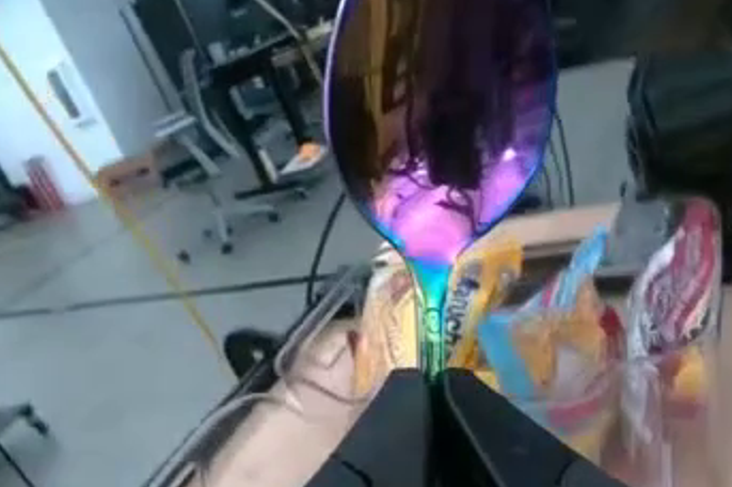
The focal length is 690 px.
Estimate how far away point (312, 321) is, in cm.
68.5
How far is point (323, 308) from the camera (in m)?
0.70
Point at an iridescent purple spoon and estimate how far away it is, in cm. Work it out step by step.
Position in the image: (444, 77)
Edge pixels: (327, 132), (549, 132)
Size in pixels = 549 - 327 = 222 px
Physical size ~ 3.5 cm
Distance from the camera = focal length * physical size / size in pixels = 690 * 3.5 / 222 = 10.9 cm
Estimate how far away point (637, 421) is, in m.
0.36
